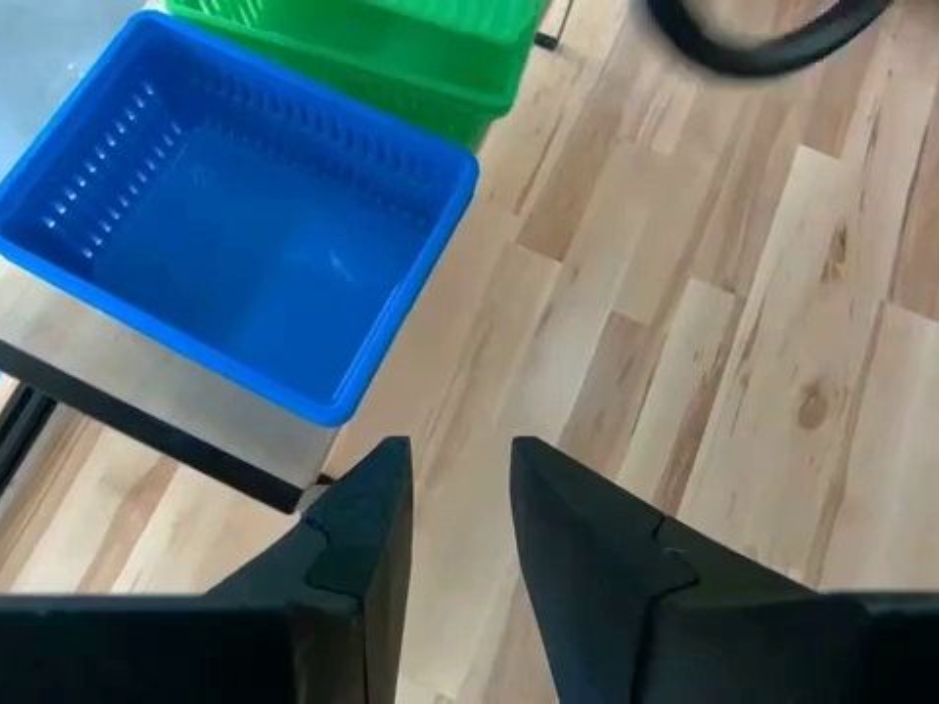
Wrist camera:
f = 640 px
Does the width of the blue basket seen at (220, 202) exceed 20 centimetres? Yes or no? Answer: no
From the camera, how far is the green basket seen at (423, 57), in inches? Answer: approximately 10.5 inches
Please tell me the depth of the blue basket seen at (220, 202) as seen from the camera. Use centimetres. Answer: approximately 29.5 centimetres
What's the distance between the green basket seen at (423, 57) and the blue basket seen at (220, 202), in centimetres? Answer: approximately 11.2 centimetres
